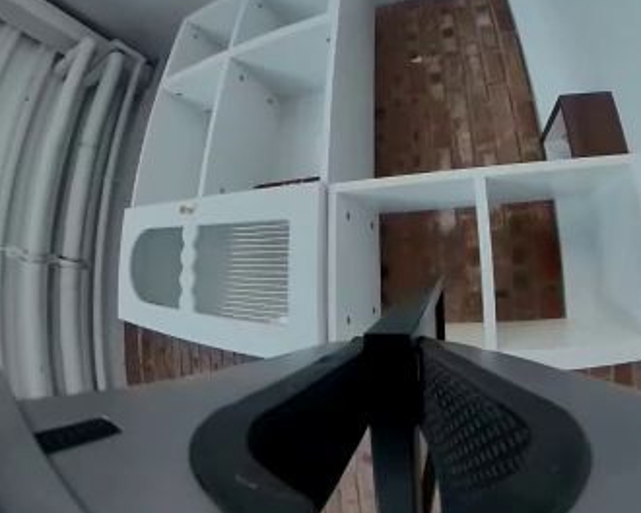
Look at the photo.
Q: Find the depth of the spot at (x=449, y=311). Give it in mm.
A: I'd estimate 661 mm.
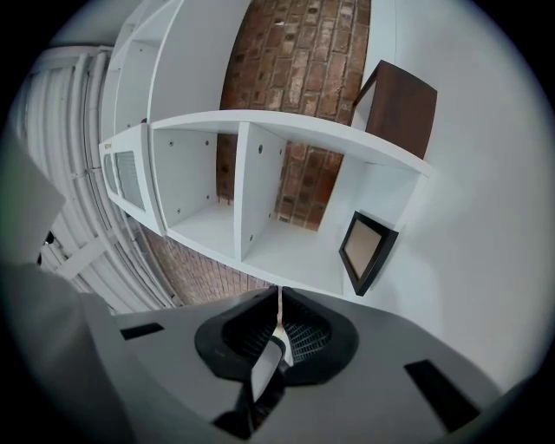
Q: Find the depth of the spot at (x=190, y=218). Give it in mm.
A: I'd estimate 355 mm.
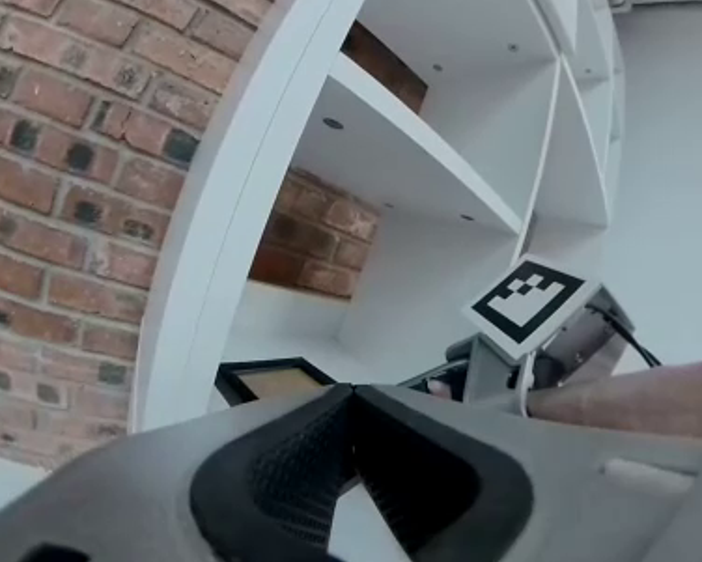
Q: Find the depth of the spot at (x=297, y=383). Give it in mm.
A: I'd estimate 268 mm.
